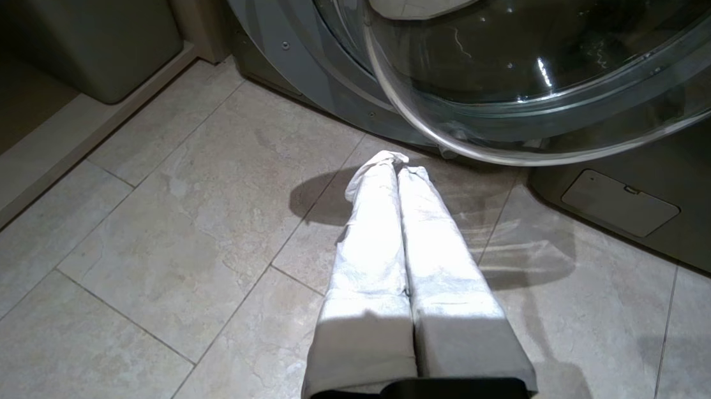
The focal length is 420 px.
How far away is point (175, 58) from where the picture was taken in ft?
3.334

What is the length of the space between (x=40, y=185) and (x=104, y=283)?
0.268 m

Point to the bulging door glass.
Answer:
[523, 92]

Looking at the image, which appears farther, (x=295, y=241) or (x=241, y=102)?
(x=241, y=102)

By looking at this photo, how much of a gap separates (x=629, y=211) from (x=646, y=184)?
3.19 inches

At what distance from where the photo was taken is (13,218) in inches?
32.82

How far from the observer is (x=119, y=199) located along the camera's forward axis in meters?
0.863

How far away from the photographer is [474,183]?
0.893m

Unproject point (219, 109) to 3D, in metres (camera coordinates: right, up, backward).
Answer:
(-0.323, 0.216, -0.989)

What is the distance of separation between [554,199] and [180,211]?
760 mm

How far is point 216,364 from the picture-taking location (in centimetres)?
70.1

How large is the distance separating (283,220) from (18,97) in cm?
70.3

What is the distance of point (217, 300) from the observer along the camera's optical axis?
0.758 m

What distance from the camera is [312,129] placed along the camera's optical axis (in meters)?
0.960

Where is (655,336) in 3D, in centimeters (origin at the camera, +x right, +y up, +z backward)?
(53.4, -24.4, -72.7)

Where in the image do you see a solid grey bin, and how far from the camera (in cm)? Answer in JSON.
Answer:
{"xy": [76, 28], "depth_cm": 77.4}

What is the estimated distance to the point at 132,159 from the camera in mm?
916

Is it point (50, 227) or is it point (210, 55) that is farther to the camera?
point (210, 55)

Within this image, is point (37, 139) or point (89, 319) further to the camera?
point (37, 139)
